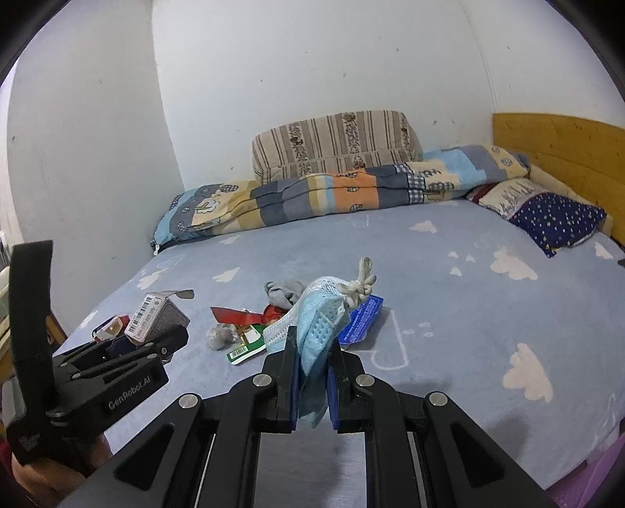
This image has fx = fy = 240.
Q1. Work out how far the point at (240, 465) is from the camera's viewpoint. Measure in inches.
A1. The depth is 1.6 inches.

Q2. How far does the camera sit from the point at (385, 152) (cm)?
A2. Roughly 93.3 centimeters from the viewpoint.

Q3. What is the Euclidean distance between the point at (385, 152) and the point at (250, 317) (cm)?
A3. Around 91.6 centimeters, point to point.

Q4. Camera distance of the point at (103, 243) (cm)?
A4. 71.8 centimeters or so.

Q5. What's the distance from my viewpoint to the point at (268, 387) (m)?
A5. 0.071 meters, roughly.

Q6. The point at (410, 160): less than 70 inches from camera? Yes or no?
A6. Yes

